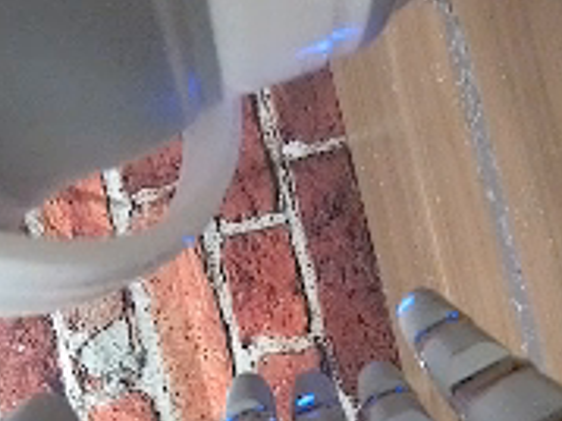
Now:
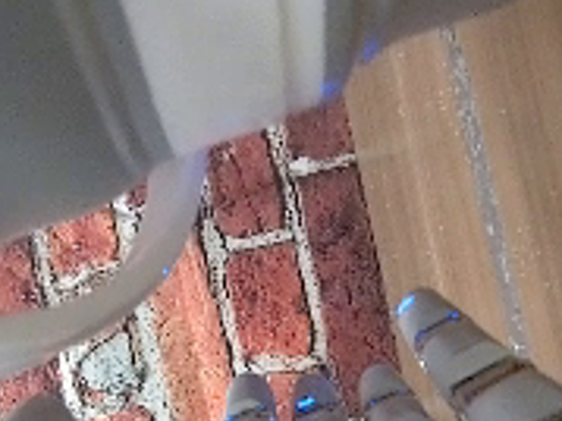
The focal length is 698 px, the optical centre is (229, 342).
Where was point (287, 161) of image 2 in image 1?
[278, 145]
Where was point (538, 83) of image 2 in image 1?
[539, 46]
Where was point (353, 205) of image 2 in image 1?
[345, 187]
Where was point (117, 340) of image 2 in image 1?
[116, 328]
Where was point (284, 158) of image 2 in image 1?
[275, 142]
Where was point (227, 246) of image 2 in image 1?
[222, 231]
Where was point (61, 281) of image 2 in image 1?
hidden
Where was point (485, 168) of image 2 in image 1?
[484, 135]
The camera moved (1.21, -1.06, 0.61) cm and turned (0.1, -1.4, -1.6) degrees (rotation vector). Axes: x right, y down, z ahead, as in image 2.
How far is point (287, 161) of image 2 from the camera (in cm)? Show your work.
Match in image 1: (278, 145)
Lens distortion: small, but non-square pixels can throw off triangulation
Depth ≈ 55.8 cm
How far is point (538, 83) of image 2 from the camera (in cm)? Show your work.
Match in image 1: (539, 46)
Lens distortion: small, but non-square pixels can throw off triangulation
Depth ≈ 22.0 cm
